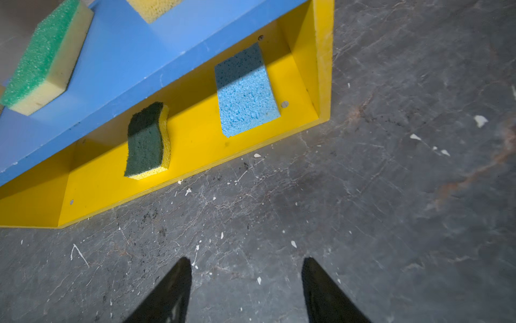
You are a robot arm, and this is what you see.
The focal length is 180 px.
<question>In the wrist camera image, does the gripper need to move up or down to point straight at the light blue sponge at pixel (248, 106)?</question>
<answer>up</answer>
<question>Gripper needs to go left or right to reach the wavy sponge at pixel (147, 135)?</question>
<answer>left</answer>
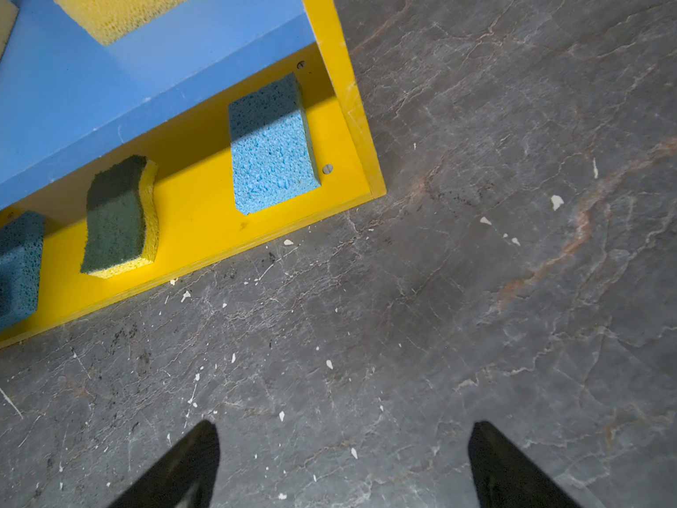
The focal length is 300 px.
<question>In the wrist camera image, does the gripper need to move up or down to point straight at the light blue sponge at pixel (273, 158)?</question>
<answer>up</answer>
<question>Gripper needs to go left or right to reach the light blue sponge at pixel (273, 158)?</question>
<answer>left</answer>
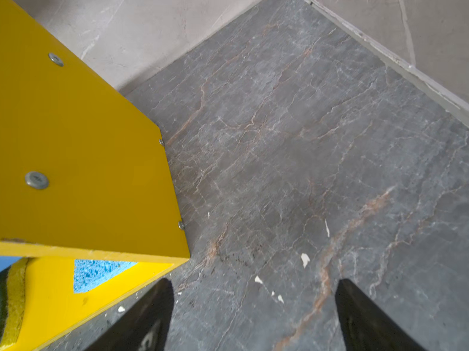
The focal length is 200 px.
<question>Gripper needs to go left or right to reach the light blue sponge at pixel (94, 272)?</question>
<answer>left</answer>
